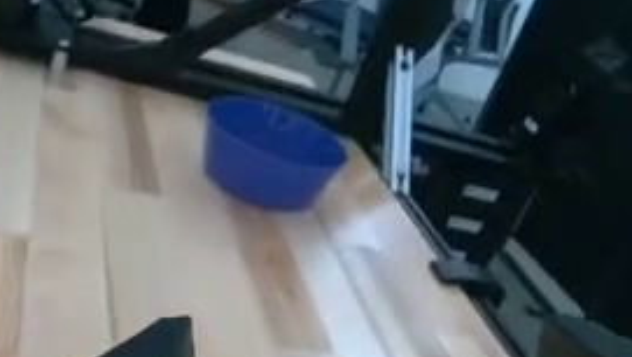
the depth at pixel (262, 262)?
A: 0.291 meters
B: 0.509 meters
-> B
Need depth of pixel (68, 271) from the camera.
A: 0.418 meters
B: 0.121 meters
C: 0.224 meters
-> A
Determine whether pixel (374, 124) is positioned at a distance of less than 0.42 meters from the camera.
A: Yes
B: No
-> B
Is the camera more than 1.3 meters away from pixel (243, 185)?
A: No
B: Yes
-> A
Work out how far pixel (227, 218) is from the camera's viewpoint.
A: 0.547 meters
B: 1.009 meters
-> A
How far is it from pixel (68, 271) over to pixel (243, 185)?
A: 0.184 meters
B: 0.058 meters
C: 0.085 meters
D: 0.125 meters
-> A
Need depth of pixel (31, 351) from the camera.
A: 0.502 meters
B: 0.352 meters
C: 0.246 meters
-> B
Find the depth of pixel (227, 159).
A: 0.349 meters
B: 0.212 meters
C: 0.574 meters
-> C
